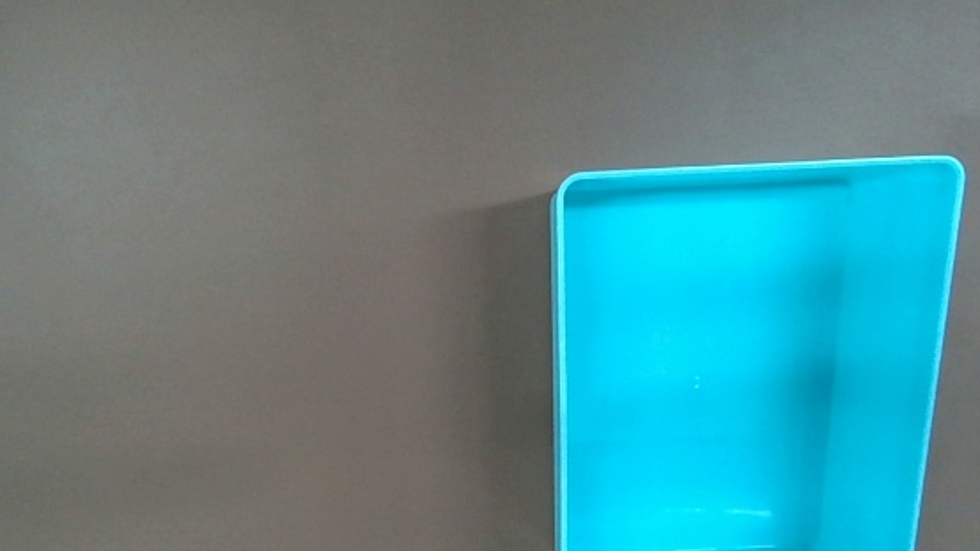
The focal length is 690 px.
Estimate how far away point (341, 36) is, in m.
0.47
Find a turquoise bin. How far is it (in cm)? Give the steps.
Location: (927, 381)
Edge pixels: (553, 406), (936, 396)
Apparent size = √((936 − 553)² + (406 − 396)²) = 383 px
Actual size ≈ 24.3 cm
Distance = focal length × actual size ÷ apparent size = 690 × 24.3 ÷ 383 = 43.8 cm
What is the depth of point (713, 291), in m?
0.52
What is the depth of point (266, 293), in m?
0.52
